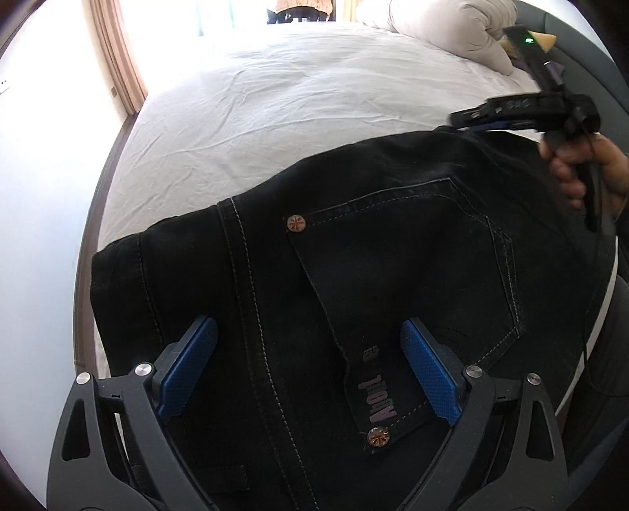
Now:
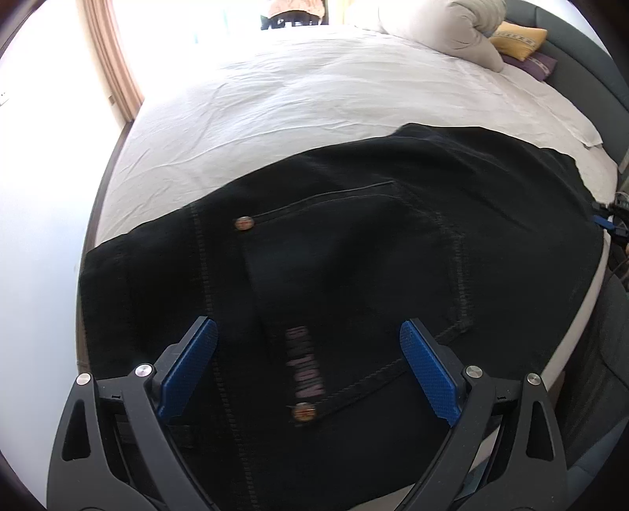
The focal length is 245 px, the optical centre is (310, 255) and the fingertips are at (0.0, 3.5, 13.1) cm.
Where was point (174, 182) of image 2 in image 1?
[196, 170]
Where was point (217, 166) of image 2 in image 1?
[249, 154]
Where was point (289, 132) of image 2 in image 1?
[327, 122]
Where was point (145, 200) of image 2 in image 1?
[161, 189]
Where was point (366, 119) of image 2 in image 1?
[402, 115]
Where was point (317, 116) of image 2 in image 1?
[352, 108]
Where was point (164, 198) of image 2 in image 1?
[186, 188]
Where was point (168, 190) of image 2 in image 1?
[190, 178]
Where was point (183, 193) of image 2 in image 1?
[209, 182]
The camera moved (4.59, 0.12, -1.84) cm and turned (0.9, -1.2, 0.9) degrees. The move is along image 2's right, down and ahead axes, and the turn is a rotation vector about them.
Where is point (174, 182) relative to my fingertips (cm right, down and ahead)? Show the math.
Same point in image 1: (196, 170)
Lens distortion: too large to triangulate
Depth ≈ 25.9 cm
Right of the camera ≈ -16.8 cm
Down from the camera ≈ -9.0 cm
Offset = (right, down, depth) - fingertips = (-16.8, -9.0, 25.9) - (0.0, 3.5, 13.1) = (-16.8, -12.5, 12.8) cm
Would the fingertips close on that exact spot? no
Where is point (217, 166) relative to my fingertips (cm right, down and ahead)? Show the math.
Same point in image 1: (249, 154)
Lens distortion: too large to triangulate
Depth ≈ 25.2 cm
Right of the camera ≈ -10.5 cm
Down from the camera ≈ -10.1 cm
Offset = (right, down, depth) - fingertips = (-10.5, -10.1, 25.2) - (0.0, 3.5, 13.1) = (-10.5, -13.6, 12.1) cm
Would the fingertips close on that exact spot? no
